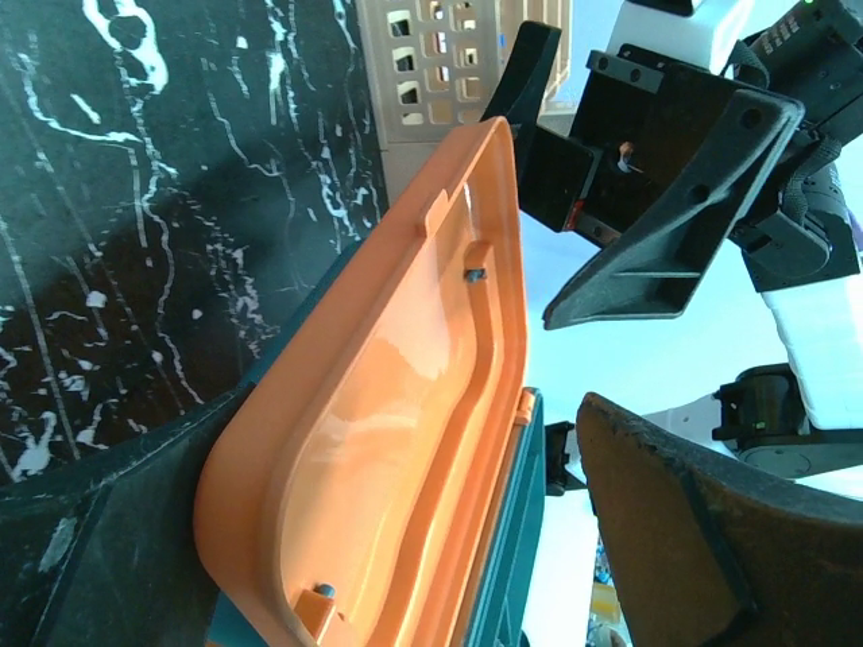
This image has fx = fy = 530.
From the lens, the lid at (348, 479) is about 18.3 cm away.
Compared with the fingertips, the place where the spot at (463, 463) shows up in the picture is lower.
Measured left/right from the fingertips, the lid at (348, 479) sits 2.3 cm to the left.
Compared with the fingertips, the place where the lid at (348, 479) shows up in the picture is lower.
